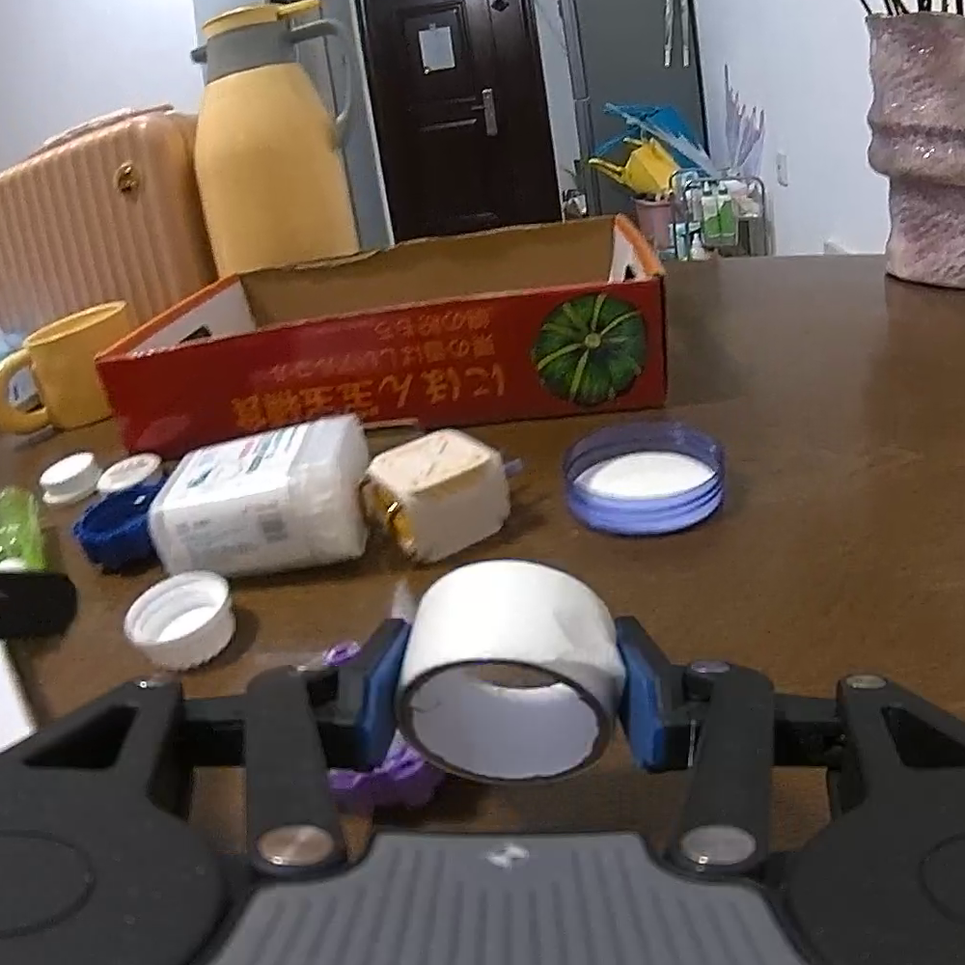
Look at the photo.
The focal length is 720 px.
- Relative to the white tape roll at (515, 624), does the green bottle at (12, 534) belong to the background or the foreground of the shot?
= the background
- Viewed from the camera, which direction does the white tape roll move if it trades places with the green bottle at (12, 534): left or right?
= left
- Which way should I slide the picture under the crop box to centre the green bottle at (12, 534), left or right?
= right
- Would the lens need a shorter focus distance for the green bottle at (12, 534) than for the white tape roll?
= no
